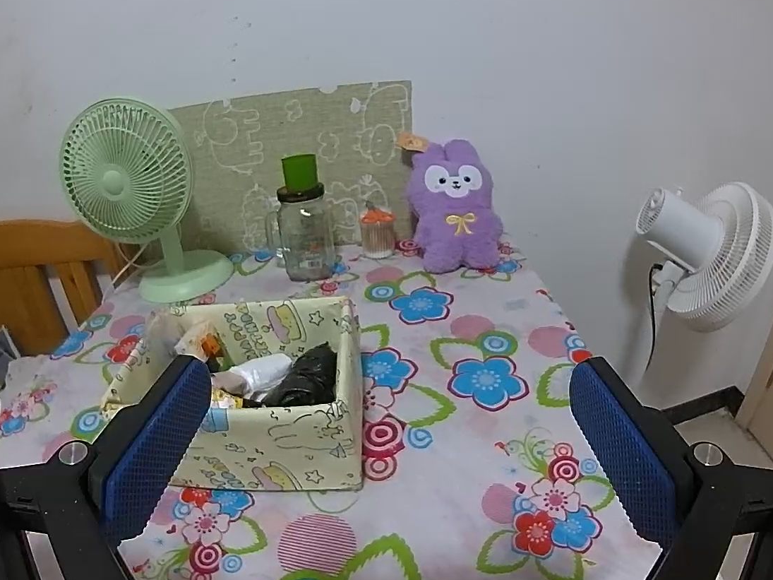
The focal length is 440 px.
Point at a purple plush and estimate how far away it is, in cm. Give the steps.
Location: (449, 187)
Endpoints: (416, 214), (490, 200)
Size in the image = √((490 − 416)² + (214 − 200)²) = 75 px
True size ≈ 11.7 cm
Depth = focal length × true size ÷ size in the image = 440 × 11.7 ÷ 75 = 68.6 cm
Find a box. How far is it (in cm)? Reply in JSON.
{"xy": [280, 448], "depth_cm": 27.4}
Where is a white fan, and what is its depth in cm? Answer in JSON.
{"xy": [719, 241], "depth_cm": 59.9}
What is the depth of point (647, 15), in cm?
65.2
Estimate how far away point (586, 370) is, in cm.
9.9
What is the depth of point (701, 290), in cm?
61.0
